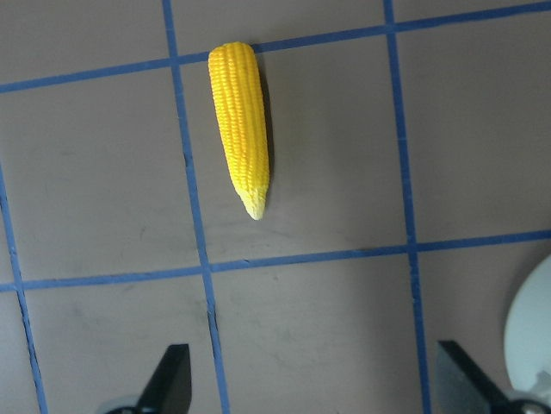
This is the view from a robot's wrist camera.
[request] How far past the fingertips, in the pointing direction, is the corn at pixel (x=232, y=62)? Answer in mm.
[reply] Approximately 258 mm.
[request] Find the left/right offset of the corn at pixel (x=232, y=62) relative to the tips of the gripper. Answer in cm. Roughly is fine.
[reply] Left by 6 cm.
